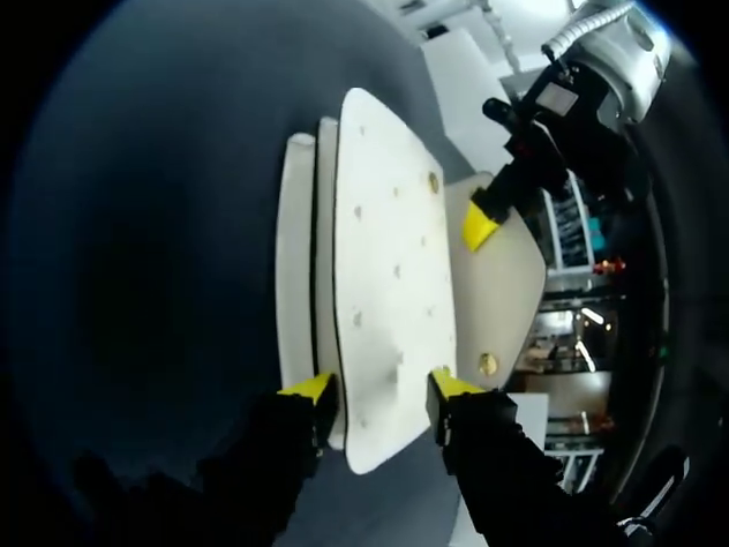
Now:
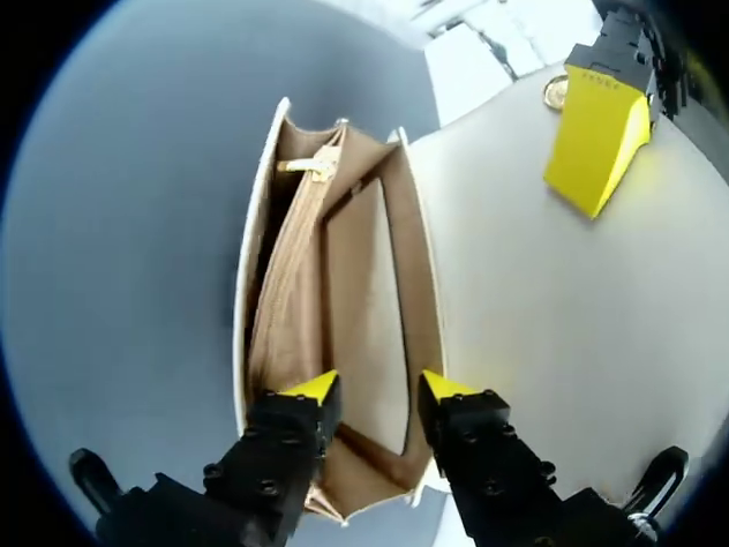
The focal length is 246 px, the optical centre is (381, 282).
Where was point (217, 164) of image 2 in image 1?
[258, 103]
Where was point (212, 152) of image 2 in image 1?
[252, 90]
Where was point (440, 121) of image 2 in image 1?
[440, 115]
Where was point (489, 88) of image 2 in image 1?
[493, 88]
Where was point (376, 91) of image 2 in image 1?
[394, 76]
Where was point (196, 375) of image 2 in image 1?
[224, 383]
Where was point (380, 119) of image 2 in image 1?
[400, 102]
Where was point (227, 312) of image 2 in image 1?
[269, 286]
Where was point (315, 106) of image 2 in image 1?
[349, 76]
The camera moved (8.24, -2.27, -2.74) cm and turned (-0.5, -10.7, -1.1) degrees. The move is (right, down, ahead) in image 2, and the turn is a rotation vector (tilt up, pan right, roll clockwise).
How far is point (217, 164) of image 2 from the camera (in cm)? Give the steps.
Same point in image 1: (258, 103)
Lens distortion: too large to triangulate
Estimated depth: about 15.8 cm
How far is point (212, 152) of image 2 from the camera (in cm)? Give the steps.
Same point in image 1: (252, 90)
Lens distortion: too large to triangulate
Estimated depth: about 15.4 cm
